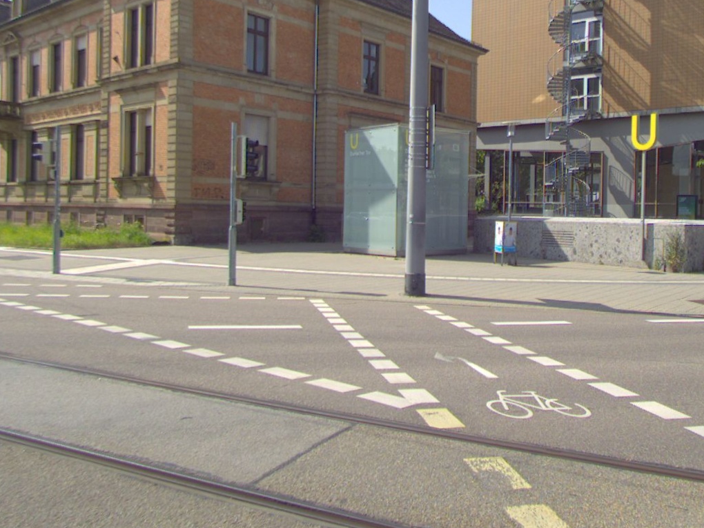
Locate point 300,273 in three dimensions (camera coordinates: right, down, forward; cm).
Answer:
(-122, 21, 1674)

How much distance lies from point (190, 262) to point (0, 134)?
26.6 m

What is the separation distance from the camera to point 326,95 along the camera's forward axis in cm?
3025

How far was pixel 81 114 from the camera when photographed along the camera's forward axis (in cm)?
3299

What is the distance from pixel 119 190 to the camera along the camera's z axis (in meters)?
28.9

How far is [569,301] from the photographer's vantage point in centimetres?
1306

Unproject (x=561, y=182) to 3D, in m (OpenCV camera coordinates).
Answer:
(13.56, -5.03, 43.15)

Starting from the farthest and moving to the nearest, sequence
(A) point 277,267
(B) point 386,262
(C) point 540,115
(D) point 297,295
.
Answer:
(C) point 540,115 > (B) point 386,262 > (A) point 277,267 > (D) point 297,295

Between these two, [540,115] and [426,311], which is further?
[540,115]

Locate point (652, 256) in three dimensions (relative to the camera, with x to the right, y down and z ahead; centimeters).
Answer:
(878, -19, 1938)

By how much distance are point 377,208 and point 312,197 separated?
8.75 meters

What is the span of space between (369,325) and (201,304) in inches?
132

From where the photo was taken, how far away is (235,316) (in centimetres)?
1033

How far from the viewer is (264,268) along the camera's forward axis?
1773 centimetres

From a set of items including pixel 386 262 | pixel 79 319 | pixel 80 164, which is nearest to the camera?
pixel 79 319

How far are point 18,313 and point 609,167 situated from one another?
39435 millimetres

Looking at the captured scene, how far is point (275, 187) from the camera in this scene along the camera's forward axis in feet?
95.6

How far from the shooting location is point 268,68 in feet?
95.0

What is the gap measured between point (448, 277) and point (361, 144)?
27.8 feet

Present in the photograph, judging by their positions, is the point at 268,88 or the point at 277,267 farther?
the point at 268,88

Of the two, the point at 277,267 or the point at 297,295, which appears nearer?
the point at 297,295

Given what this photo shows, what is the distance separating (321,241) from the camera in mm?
28673

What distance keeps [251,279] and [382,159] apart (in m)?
8.30
